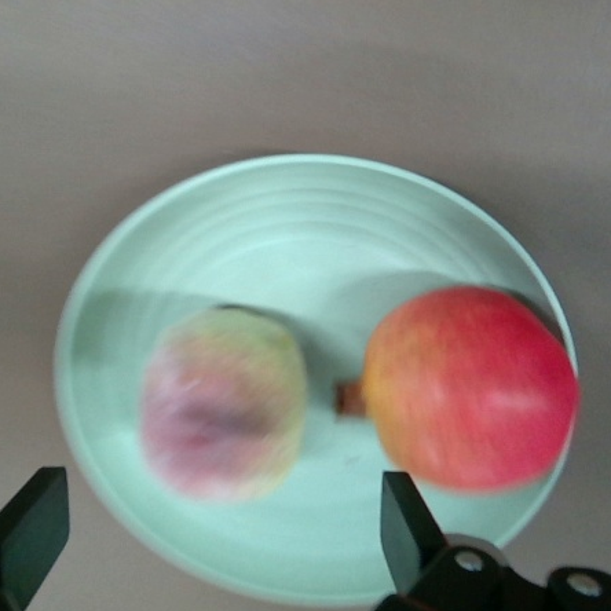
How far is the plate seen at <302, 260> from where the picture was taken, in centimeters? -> 23.5 cm
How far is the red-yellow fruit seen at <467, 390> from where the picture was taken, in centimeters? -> 18.6 cm
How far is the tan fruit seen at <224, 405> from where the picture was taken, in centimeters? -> 20.3 cm
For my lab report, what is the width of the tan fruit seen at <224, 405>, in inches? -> 2.7 in
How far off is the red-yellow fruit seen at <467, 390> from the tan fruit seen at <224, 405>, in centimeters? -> 8.8 cm
